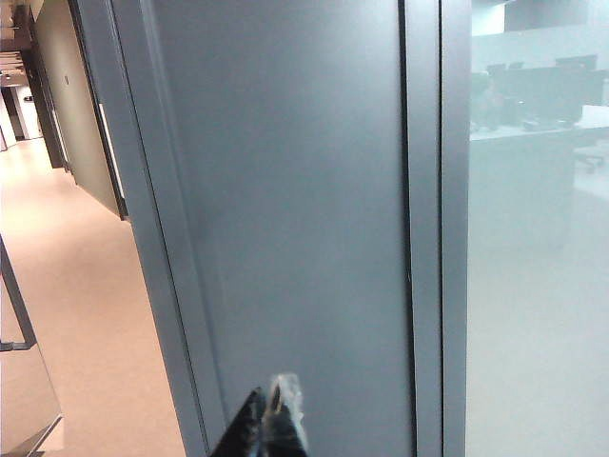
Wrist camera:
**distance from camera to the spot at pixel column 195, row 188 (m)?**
0.390 m

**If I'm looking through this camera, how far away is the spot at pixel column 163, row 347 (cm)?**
42.9 cm

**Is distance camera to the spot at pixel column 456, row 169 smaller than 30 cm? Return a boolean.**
false

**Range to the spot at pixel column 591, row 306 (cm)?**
46.9 cm

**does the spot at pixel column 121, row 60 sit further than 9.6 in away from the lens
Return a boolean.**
true

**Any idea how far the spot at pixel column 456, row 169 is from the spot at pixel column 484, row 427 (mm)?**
314 mm

